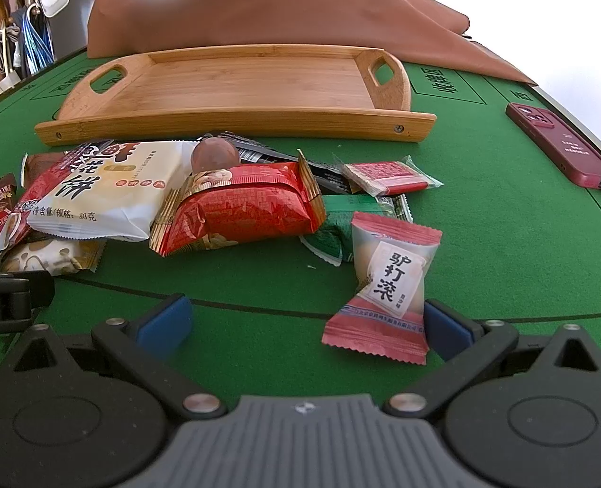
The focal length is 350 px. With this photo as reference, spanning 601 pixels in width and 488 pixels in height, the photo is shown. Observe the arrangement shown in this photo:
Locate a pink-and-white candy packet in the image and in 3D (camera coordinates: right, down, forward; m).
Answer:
[380,289], at (0.029, 0.017, 0.126)

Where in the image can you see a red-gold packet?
(244,209)

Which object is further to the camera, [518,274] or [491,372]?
[518,274]

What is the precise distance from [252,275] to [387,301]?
0.077 m

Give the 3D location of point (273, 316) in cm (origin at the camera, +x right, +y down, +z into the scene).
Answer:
(-1.2, 3.3, 16.0)

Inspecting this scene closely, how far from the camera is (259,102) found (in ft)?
1.066

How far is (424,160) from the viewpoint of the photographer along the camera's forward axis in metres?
0.265

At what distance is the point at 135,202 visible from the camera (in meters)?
0.175

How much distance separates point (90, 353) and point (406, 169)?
22.3cm

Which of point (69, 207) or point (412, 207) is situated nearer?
point (69, 207)

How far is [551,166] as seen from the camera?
273 mm

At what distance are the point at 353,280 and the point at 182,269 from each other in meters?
0.089

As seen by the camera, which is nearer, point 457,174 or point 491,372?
point 491,372

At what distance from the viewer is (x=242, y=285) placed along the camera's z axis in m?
0.173

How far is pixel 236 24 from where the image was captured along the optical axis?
0.513m

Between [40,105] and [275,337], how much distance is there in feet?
1.670

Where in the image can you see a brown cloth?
(282, 13)

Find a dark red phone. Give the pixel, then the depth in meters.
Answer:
[558, 142], 0.288 meters

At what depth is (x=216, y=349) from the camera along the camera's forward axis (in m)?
0.146

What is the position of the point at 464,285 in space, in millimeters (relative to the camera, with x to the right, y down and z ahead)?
(86, 23, 173)

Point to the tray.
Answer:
[233,89]

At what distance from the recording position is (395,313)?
123 millimetres
